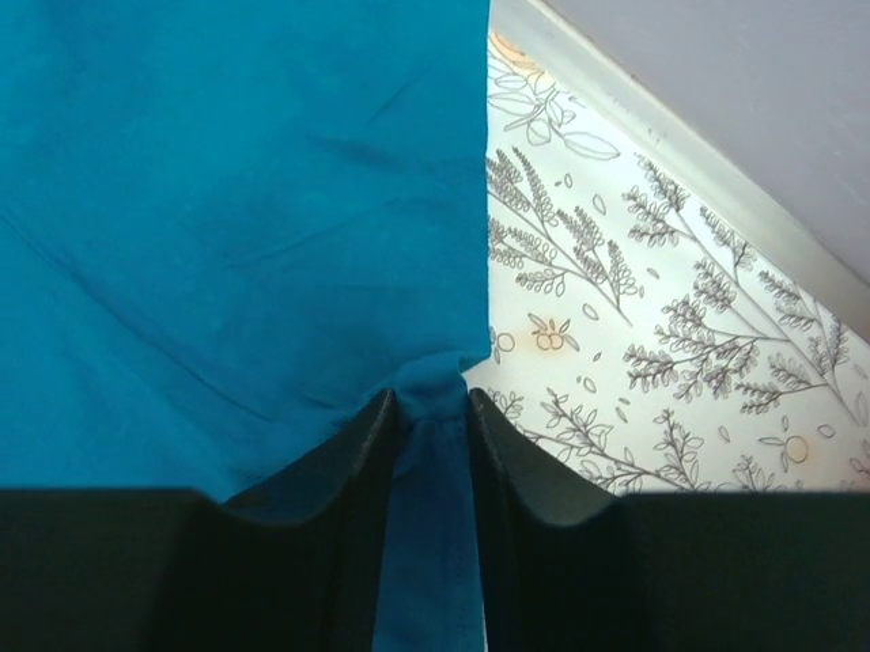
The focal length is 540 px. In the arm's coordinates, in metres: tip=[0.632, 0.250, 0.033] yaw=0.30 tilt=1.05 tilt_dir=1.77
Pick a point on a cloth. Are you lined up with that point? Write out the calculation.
Cloth: pixel (242, 184)
Where the gripper would land, going straight down: (427, 401)
Offset right in the image: about -0.057 m
Offset up in the image: about 0.064 m
Image right, in the arm's axes = (cos(yaw), sin(yaw)) = (cos(0.30), sin(0.30)) = (0.955, 0.296)
Image up, in the arm's axes = (-sin(yaw), cos(yaw)) = (-0.296, 0.955)
Move = offset right * image right + offset up * image up = -0.057 * (0.955, 0.296) + 0.064 * (-0.296, 0.955) = (-0.073, 0.044) m
Goal = tip + move = (0.632, 0.250) + (-0.073, 0.044) = (0.559, 0.294) m
Length of the move = sqrt((-0.073)^2 + 0.044^2) = 0.085 m
Lined up (within 0.02 m)? 0.085 >= 0.02, so no
